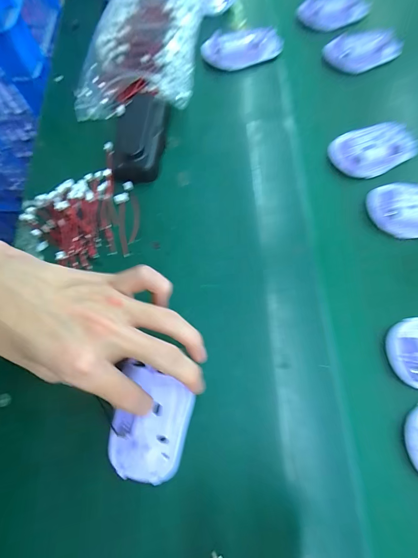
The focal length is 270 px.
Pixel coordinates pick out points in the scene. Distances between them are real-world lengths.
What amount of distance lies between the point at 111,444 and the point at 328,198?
1.026ft

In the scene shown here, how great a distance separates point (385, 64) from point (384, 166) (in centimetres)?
16.5

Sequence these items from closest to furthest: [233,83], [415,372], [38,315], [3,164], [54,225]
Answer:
[38,315] < [415,372] < [54,225] < [233,83] < [3,164]

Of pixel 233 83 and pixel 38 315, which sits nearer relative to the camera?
pixel 38 315

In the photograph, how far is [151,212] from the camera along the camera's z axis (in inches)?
11.33

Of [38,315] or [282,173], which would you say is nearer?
[38,315]

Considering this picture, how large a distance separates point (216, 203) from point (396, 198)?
0.179 metres

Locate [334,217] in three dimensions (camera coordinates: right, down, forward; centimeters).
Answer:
(13.6, -6.7, 29.8)

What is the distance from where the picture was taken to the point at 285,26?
0.358 m

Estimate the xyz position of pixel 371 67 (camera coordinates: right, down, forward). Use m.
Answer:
(0.205, -0.266, 0.346)

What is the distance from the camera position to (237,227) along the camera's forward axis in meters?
0.292

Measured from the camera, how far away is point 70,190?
284mm

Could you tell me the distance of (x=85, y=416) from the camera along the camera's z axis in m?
0.244

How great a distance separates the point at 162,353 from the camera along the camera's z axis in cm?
17.7

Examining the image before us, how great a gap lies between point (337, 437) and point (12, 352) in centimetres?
28.3

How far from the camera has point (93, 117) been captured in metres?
0.326

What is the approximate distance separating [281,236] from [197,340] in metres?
0.153

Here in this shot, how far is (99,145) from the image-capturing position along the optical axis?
401 mm

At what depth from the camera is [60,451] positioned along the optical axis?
0.232 meters

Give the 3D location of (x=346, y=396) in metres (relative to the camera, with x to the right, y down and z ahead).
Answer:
(0.135, 0.115, 0.269)

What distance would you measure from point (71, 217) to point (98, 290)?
130 mm

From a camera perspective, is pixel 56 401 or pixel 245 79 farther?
pixel 245 79

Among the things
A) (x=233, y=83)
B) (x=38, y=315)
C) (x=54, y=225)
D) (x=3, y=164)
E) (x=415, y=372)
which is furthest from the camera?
(x=3, y=164)
